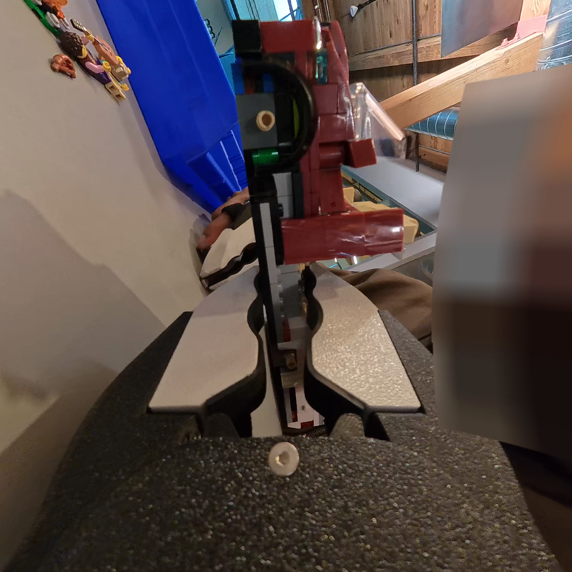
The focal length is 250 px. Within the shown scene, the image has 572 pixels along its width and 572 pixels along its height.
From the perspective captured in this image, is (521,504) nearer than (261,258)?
Yes

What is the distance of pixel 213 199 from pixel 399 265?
271.9cm

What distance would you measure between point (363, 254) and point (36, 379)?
0.12m

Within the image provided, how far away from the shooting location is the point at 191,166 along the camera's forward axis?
284 millimetres

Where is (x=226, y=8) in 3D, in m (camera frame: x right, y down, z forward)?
(-1.147, -5.404, 4.945)

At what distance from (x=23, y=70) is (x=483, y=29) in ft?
8.71

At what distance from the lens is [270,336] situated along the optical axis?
4.51 inches

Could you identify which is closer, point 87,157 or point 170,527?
point 170,527

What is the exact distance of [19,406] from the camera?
0.08 m

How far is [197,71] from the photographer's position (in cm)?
26.7

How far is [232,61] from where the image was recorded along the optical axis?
743mm

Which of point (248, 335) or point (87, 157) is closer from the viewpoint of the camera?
point (248, 335)

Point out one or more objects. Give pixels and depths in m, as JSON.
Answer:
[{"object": "beige table", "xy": [81, 213], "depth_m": 0.134}, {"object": "blue bin", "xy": [166, 82], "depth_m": 0.276}, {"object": "green plate", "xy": [32, 4], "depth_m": 0.163}]

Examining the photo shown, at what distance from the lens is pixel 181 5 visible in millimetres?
268

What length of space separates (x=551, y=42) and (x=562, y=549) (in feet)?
7.39

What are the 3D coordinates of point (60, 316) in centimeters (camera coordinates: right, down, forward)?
(-8.9, 1.2, 10.0)

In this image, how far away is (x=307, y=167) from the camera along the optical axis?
0.09m

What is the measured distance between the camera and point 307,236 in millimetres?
96
